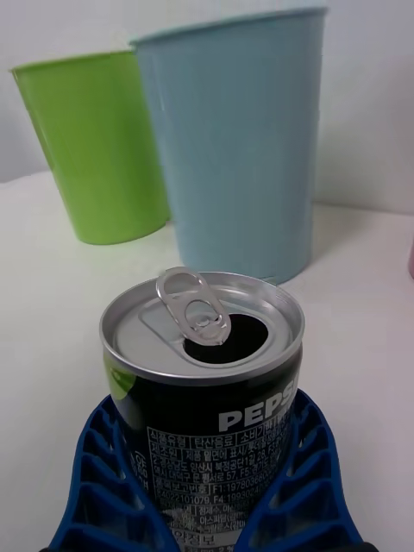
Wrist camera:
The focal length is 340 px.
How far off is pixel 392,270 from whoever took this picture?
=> ~344 mm
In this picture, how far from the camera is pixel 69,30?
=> ~617 mm
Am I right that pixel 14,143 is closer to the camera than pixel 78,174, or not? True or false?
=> false
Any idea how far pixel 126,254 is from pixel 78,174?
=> ~116 mm
